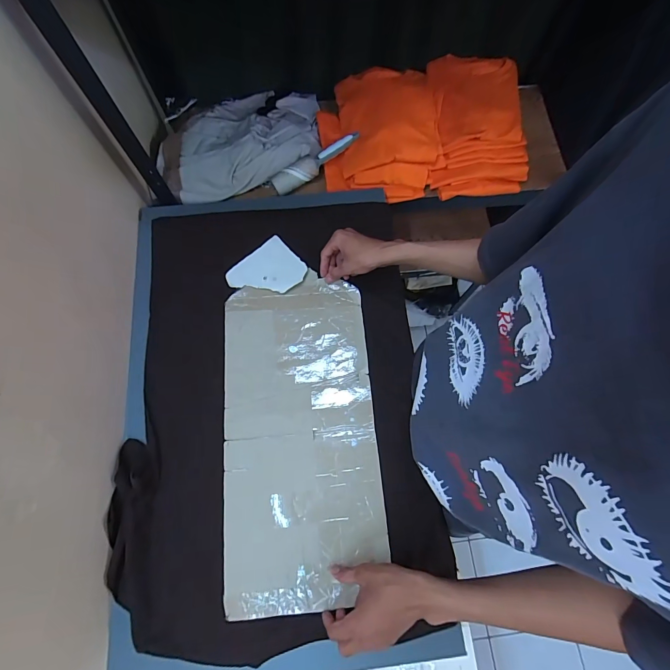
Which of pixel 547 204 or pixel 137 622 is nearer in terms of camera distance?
pixel 547 204

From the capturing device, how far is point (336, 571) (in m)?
0.522

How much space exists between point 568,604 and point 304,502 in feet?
1.159

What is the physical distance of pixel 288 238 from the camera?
30.37 inches

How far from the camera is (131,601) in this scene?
519 millimetres

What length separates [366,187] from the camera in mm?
792

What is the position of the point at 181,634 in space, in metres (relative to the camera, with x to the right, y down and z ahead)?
(-0.221, 0.430, 0.510)

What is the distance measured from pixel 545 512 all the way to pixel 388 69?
900mm

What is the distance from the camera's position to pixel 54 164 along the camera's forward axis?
569 millimetres

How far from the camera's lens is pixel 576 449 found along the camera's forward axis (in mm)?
264

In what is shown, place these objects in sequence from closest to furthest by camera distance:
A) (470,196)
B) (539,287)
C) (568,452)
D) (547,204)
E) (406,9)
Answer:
(568,452), (539,287), (547,204), (406,9), (470,196)

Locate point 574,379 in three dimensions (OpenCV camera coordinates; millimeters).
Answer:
(179, 33, 266)

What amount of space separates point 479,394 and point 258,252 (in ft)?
1.631

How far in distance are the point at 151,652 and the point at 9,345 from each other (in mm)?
517

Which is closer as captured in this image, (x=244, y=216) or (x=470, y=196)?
(x=244, y=216)

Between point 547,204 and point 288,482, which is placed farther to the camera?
point 288,482

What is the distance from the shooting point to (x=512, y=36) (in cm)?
74.4

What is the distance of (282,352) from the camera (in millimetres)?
649

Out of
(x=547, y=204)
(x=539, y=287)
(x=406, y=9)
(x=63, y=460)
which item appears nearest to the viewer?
(x=539, y=287)

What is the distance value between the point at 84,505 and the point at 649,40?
131.5cm

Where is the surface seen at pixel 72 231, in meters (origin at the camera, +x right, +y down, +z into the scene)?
(-0.468, -0.184, 0.635)

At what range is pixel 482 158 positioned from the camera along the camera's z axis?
2.541 ft

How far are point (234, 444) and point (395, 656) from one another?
0.390m
